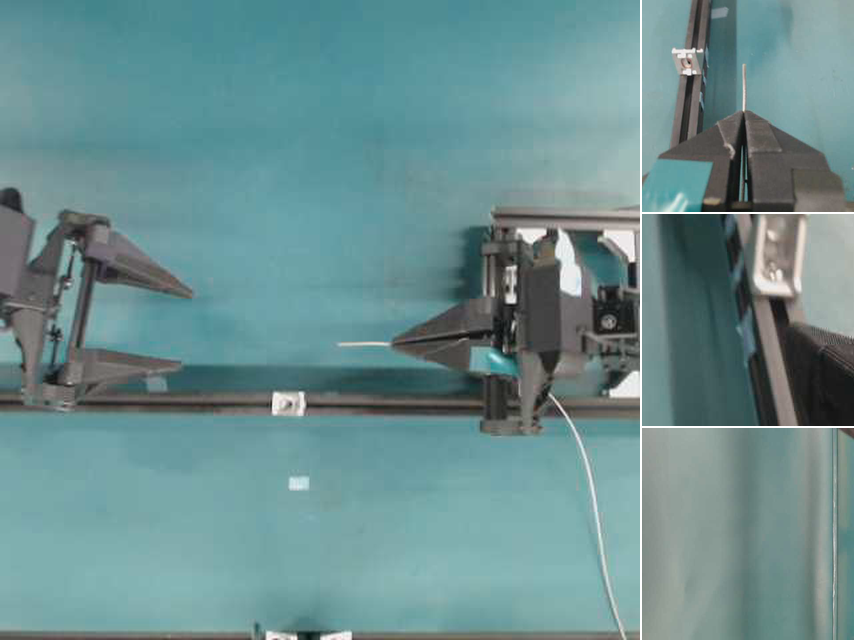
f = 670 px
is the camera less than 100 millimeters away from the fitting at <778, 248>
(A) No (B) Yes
(A)
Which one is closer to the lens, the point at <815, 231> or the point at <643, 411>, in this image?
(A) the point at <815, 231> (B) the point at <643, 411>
(B)
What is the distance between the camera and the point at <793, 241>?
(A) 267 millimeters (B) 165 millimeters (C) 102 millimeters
(A)
